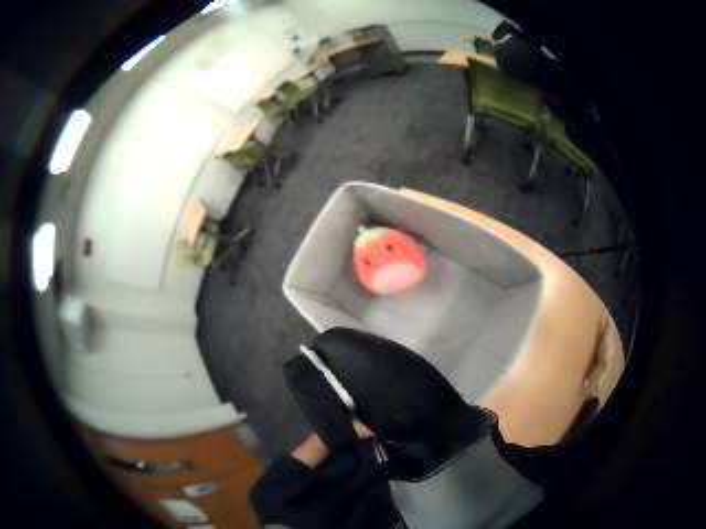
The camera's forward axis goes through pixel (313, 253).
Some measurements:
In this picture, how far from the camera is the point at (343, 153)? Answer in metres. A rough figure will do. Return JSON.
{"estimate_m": 1.68}
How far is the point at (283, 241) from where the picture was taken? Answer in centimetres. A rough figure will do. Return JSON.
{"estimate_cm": 184}
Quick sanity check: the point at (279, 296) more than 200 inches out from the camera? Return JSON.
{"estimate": false}
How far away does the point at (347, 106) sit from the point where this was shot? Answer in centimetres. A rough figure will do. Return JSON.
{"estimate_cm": 189}
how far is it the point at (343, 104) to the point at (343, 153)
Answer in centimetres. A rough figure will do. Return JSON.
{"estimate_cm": 112}
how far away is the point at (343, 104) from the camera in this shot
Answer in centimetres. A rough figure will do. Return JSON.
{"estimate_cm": 196}
